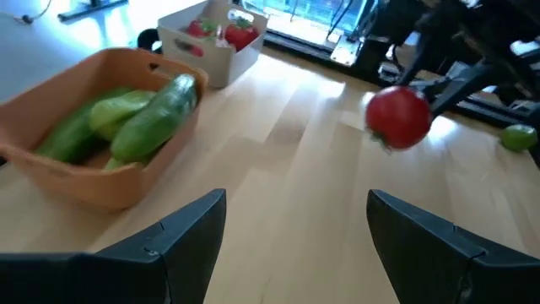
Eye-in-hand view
<question>A bar sliding in from the right side of the image would reach which one last, the cucumber located at (72, 142) or the tomato located at (398, 113)?
a. the tomato b. the cucumber</question>
<answer>b</answer>
<question>Someone named the side of the tomato located at (398, 113) that the cucumber located at (72, 142) is on and got it wrong. Which side did they name, right or left?
a. right b. left</question>
<answer>a</answer>
<question>Sweeping your eyes across from the right edge, would the orange basket located at (111, 190) be seen before or after the midpoint?
a. after b. before</question>
<answer>a</answer>
